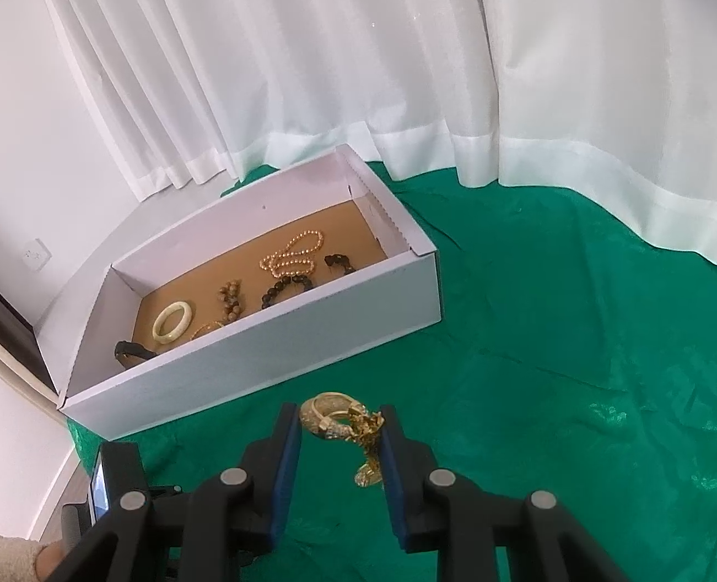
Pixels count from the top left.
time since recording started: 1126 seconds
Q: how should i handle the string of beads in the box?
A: lift it gently, don't yank the string
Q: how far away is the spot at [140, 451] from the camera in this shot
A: 12.6 inches
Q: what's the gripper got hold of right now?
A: it's holding a shiny gold-coloured piece of jewellery between its jaws.
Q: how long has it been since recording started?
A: 1126 seconds
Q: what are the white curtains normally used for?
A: they're used to cover a window or screen off an area for privacy.
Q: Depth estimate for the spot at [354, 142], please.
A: 25.2 inches
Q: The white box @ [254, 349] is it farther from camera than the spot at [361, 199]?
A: no
